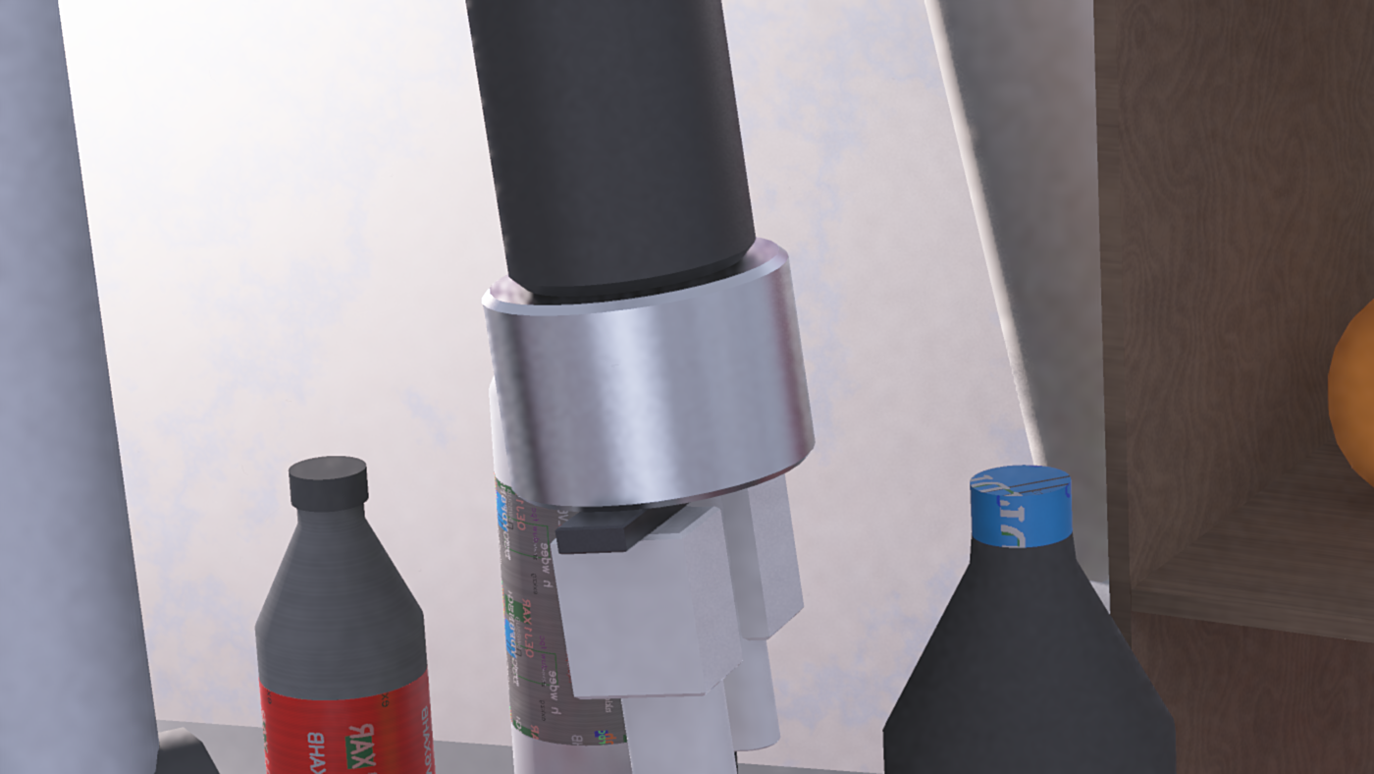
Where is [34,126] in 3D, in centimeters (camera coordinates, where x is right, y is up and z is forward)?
(-19.9, 8.0, 142.3)

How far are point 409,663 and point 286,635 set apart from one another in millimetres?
49

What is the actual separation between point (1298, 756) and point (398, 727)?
0.373 metres

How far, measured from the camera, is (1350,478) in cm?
154.8

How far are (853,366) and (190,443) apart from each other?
0.366m

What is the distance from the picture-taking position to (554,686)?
194.0 cm

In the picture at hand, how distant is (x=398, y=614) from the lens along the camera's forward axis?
1.782 meters

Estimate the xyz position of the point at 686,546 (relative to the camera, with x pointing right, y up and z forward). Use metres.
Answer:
(0.000, -0.034, 1.001)

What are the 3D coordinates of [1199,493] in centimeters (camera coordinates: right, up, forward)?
(16.5, -3.4, 149.6)

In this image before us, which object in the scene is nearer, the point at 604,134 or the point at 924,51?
the point at 604,134

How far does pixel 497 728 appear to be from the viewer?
94.78 inches

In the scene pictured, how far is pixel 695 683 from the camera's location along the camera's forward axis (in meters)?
1.007

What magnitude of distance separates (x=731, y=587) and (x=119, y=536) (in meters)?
0.472

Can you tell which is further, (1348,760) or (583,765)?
(583,765)

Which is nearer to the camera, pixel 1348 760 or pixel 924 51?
pixel 1348 760

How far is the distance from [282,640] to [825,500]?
58.1 cm

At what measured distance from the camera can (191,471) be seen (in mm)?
2422

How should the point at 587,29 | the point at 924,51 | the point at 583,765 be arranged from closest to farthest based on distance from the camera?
the point at 587,29 → the point at 583,765 → the point at 924,51

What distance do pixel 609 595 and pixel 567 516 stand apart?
0.907 meters

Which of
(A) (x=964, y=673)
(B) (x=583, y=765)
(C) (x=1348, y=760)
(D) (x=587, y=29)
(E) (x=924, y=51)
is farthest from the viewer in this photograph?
(E) (x=924, y=51)

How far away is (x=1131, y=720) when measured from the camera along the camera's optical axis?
4.507ft

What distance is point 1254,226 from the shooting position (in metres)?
1.514

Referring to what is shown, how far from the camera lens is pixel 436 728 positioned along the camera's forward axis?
2419 mm
